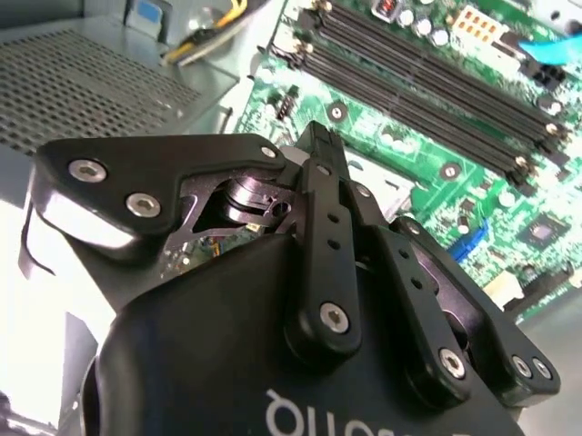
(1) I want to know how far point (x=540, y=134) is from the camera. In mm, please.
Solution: Looks like 183 mm.
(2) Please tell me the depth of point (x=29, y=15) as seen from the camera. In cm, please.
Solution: Around 17.9 cm.
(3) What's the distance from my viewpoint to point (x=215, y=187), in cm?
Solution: Maybe 11.5 cm.
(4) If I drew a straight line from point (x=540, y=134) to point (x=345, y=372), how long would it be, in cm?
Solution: It's about 18.0 cm.
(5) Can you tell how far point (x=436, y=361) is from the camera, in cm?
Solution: Roughly 7.0 cm from the viewpoint.
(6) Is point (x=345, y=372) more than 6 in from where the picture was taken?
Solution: No
